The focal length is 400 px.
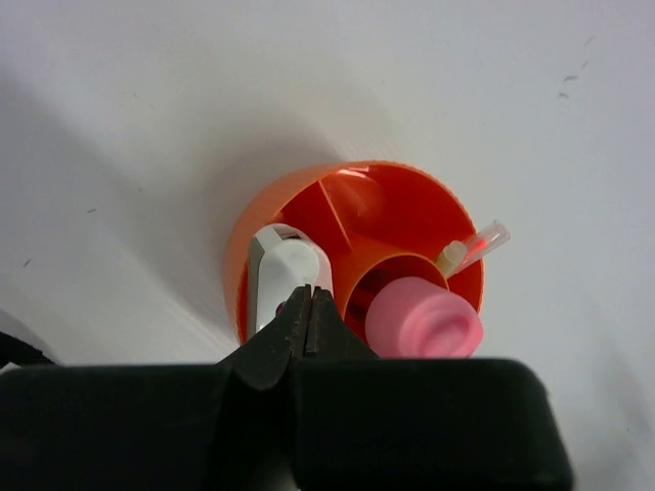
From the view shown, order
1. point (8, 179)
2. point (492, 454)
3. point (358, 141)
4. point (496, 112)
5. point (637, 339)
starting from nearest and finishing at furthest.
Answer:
point (492, 454) < point (8, 179) < point (358, 141) < point (496, 112) < point (637, 339)

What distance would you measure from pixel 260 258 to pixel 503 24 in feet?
1.002

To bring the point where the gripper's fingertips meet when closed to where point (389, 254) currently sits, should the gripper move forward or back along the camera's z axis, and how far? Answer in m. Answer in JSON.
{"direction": "forward", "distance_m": 0.035}

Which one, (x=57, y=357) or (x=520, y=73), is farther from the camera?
(x=520, y=73)

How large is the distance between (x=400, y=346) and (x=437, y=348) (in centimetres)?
1.5

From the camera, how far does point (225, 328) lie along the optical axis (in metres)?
0.283

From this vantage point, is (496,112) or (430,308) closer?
(430,308)

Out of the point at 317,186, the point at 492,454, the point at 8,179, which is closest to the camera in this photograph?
the point at 492,454

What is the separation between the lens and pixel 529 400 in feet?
0.104

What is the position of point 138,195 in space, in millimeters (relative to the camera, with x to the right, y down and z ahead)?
(-120, -31, 248)

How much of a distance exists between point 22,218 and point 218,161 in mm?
116

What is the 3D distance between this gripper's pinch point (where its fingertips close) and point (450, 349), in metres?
0.059

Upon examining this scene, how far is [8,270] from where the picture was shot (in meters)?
0.229

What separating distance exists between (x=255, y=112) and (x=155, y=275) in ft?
0.413

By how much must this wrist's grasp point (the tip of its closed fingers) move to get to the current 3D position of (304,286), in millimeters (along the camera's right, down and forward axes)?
(-3, -4, -5)

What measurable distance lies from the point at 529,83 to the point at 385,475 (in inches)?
15.56

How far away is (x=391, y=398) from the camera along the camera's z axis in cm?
3.2

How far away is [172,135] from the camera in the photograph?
250 mm

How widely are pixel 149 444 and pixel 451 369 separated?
2.4 cm

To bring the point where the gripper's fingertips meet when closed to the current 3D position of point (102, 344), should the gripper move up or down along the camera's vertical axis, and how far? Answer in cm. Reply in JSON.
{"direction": "down", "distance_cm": 4.4}

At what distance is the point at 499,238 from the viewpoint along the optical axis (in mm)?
217

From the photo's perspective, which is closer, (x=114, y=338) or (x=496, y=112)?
(x=114, y=338)

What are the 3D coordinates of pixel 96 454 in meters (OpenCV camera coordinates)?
(-0.017, 0.015, 0.029)

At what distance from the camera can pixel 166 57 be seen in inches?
9.51

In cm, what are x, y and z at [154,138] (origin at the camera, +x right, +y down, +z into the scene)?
(-11.0, -6.7, 24.6)

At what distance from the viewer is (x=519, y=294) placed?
1.267 ft

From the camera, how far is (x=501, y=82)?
0.336 m
